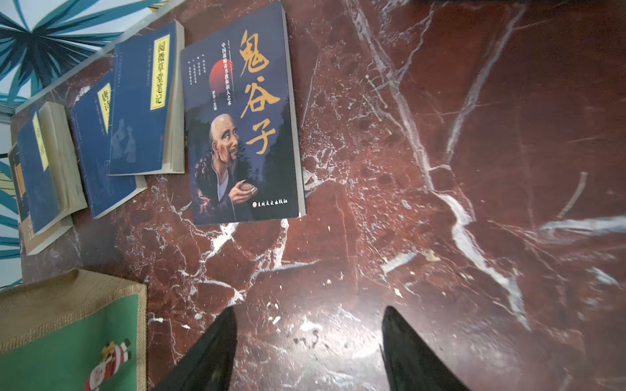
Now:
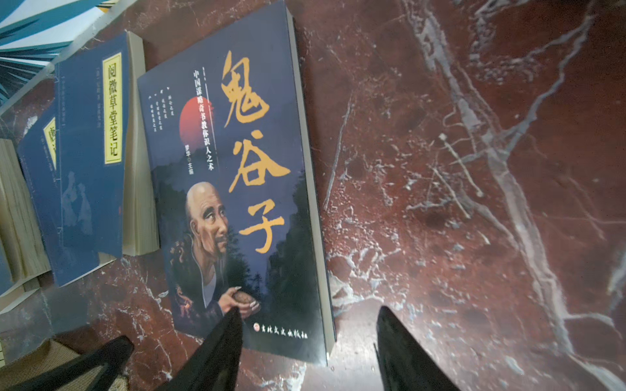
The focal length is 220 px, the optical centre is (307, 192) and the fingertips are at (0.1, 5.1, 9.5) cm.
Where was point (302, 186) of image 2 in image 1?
[287, 107]
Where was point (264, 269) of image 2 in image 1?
[261, 164]
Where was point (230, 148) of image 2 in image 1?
[242, 89]
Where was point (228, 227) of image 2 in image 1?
[238, 141]
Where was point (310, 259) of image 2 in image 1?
[290, 151]
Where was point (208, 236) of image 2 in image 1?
[224, 150]
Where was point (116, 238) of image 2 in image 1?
[157, 158]
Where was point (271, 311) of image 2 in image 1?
[265, 191]
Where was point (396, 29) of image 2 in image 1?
[343, 19]
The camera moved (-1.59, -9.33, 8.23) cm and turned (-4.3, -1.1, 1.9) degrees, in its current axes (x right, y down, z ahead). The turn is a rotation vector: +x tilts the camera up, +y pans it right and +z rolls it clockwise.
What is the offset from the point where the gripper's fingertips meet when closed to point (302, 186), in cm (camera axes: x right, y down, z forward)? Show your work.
Same point in image 1: (287, 107)
Lens distortion: small, but non-square pixels can throw off triangulation
Estimated depth ~ 13.6 cm
Right of the camera = (x - centre x) * depth / focal length = (302 - 307) * 13.6 / 220 = -0.3 cm
Down from the camera = (y - centre y) * depth / focal length = (186 - 192) * 13.6 / 220 = -0.4 cm
From the fingertips = (right, down, depth) - fingertips = (-0.3, -0.4, 13.6) - (0.1, 5.1, 9.5) = (-0.4, -5.5, 4.1) cm
Between the fingers? no
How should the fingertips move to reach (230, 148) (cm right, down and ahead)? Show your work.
Same point in image 1: (242, 89)
Lens distortion: small, but non-square pixels can throw off triangulation
Estimated depth ~ 15.8 cm
Right of the camera ~ -5.5 cm
Down from the camera ~ -2.9 cm
From the fingertips = (right, down, depth) - fingertips = (-5.5, -2.9, 15.8) - (0.1, 5.1, 9.5) = (-5.6, -8.0, 6.3) cm
Between the fingers? no
